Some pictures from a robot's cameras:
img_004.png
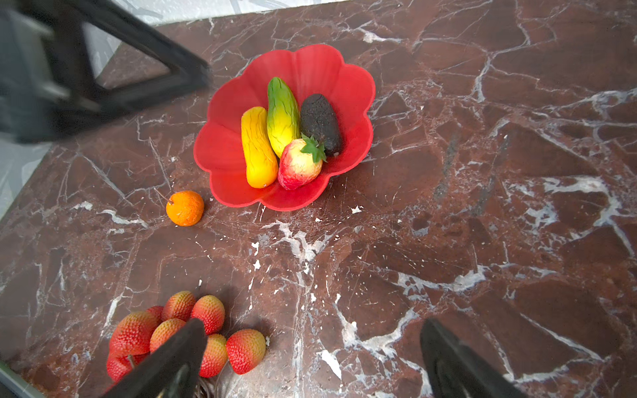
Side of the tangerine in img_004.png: left.
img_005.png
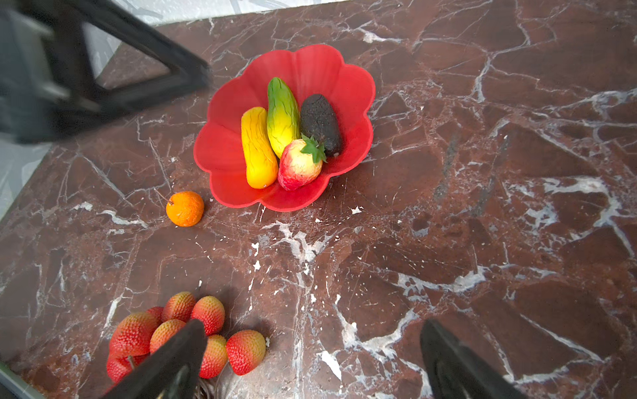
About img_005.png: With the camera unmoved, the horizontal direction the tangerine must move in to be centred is right.
